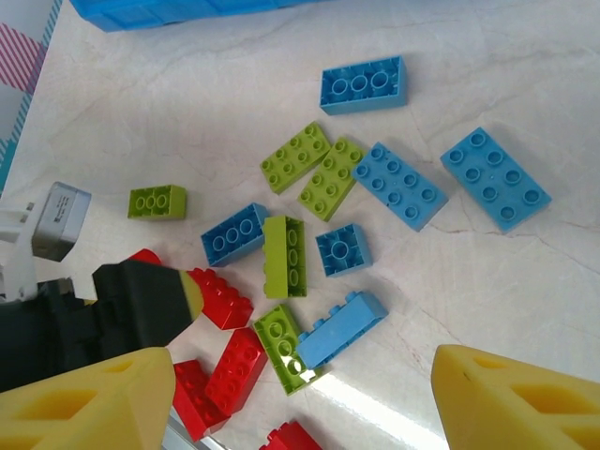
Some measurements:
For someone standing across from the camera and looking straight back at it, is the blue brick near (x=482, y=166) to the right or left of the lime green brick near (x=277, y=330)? left
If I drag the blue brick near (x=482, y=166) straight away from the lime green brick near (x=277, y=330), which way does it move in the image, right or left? right
